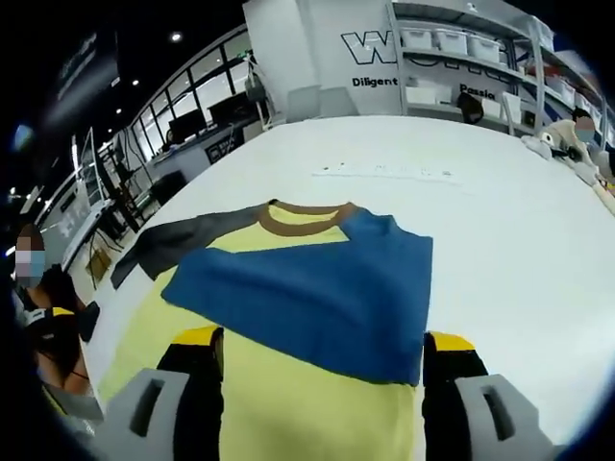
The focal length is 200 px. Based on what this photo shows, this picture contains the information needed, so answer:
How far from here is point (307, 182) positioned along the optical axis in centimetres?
34.6

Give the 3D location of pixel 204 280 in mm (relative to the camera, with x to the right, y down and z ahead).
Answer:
(-137, 48, 211)

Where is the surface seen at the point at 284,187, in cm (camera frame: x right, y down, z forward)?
(-6.1, -9.4, 35.0)

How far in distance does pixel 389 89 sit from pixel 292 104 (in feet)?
3.71

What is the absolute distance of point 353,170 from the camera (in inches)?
13.82

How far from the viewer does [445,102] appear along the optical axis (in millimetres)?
1343

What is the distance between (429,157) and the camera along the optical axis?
0.35m

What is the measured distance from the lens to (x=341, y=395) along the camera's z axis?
11.1cm

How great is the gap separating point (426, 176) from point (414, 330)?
10.57 inches

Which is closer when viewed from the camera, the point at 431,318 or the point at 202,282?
the point at 431,318

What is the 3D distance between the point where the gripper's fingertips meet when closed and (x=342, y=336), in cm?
2.5

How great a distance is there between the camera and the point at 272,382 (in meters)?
0.12

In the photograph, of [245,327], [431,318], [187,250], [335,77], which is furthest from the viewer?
[335,77]

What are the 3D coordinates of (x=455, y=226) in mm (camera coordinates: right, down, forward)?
(166, -17, 205)

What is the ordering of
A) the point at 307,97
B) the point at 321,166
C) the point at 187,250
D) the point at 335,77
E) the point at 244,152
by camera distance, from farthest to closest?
the point at 335,77
the point at 307,97
the point at 244,152
the point at 321,166
the point at 187,250

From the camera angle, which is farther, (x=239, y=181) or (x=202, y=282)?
(x=239, y=181)

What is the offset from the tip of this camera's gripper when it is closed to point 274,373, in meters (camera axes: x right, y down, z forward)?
(-0.046, 0.048, 0.003)

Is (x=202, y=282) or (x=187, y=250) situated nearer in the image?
(x=202, y=282)

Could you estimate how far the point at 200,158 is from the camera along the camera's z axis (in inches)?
66.20

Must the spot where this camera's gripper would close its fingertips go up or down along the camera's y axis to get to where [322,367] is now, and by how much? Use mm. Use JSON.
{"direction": "down", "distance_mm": 39}

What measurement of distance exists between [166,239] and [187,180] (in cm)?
214.4

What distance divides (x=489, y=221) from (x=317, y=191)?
0.26 m

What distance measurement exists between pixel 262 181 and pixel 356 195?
0.696ft

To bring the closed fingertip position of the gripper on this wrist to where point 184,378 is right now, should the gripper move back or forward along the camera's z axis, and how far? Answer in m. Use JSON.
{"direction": "back", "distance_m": 0.078}

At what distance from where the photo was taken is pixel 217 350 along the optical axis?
7.8cm

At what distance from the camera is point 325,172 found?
36.5 cm

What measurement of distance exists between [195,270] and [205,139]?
2.04 meters
